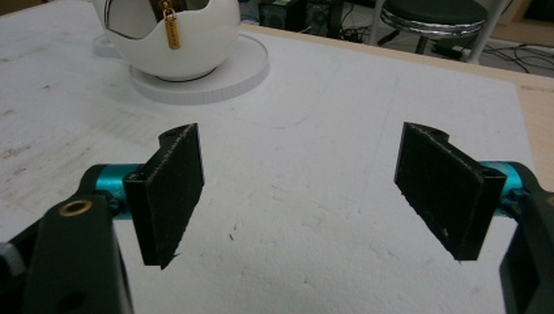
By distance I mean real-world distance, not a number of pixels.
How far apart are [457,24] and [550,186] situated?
2.716 ft

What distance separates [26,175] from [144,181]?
0.228m

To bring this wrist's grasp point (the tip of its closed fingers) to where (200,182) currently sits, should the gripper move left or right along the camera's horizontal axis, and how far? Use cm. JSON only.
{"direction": "left", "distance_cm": 4.0}

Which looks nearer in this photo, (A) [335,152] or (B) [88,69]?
(A) [335,152]

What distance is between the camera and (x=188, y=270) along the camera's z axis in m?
0.172

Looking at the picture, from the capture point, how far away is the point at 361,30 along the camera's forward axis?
204.3 centimetres

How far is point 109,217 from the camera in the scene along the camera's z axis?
0.065 metres

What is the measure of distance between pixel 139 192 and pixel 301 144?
0.191 metres

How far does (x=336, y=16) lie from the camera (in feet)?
5.559

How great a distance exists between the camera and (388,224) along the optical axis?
19.4 centimetres

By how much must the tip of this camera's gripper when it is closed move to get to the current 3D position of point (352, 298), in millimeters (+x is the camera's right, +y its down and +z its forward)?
(34, 74, 47)

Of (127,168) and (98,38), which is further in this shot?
(98,38)

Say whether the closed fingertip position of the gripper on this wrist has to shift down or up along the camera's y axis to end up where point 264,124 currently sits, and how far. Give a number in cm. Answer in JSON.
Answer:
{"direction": "up", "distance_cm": 3.7}

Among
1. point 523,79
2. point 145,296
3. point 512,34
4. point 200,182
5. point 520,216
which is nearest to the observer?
point 520,216

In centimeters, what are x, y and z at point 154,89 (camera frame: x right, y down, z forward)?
(-12.9, -7.1, 29.9)

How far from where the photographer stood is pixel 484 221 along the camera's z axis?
7.5 centimetres

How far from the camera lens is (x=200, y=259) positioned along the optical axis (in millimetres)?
177

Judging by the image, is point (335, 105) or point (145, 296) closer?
point (145, 296)

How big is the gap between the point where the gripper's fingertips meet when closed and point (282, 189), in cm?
10.6

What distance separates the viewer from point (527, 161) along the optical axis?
237mm

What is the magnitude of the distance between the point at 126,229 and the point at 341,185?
0.157 meters

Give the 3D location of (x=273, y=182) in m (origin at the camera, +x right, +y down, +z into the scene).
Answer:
(-0.002, 0.020, 0.222)

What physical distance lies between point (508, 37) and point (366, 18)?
1070mm

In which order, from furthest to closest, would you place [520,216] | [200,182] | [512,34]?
[512,34]
[200,182]
[520,216]

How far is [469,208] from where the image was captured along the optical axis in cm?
7.5

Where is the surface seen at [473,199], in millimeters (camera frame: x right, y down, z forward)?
(51, 11, 74)

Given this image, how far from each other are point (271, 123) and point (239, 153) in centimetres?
5.0
